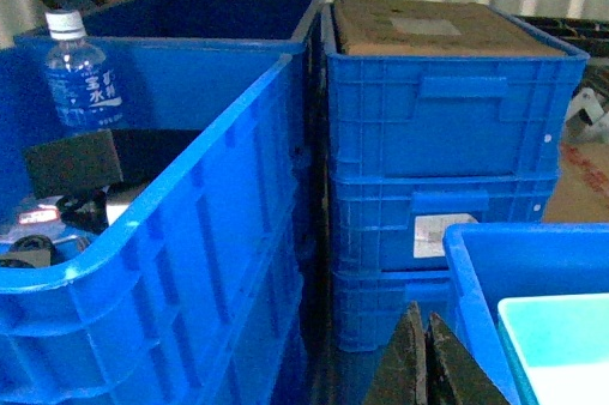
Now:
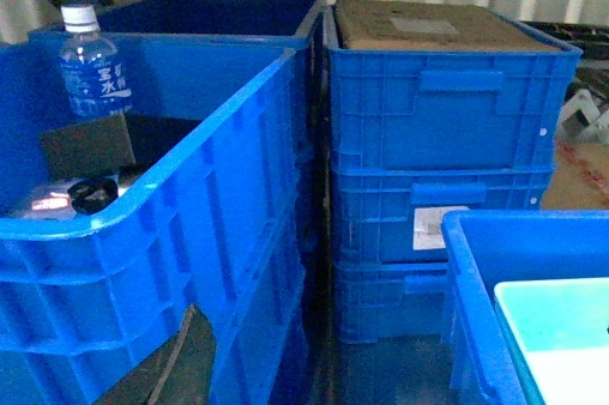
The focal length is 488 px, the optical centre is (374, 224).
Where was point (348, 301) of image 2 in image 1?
[347, 309]
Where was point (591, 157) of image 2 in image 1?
[595, 158]
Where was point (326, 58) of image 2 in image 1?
[324, 58]
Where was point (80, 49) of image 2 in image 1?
[67, 57]
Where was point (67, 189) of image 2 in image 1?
[56, 201]
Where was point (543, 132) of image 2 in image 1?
[548, 138]
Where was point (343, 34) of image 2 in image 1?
[341, 37]
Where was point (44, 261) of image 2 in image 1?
[17, 313]
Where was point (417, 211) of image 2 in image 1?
[418, 219]
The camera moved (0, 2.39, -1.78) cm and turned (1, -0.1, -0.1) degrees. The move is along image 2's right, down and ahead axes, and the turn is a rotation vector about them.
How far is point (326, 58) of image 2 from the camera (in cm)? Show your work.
Same point in image 1: (324, 58)
Lens distortion: small
Without the rotation = (324, 58) rotated by (-1, 0.1, 0.1) degrees = (325, 67)
Disparity in y = 67 − 58 = 9 px, too small to triangulate
Depth ≈ 59.1 cm
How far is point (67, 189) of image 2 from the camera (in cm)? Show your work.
Same point in image 1: (56, 201)
Lens distortion: small
Without the rotation = (56, 201) rotated by (-1, 0.1, 0.1) degrees = (57, 209)
Disparity in y = 209 − 189 = 20 px
Pixels from centre = 209 − 224 = -15 px
Depth = (focal length × move down − pixels from centre × move ahead) / disparity = (488 × 2.39 − (-15) × (-1.78)) / 20 = (1166.32 − 26.7) / 20 = 1139.62 / 20 = 57.0 cm
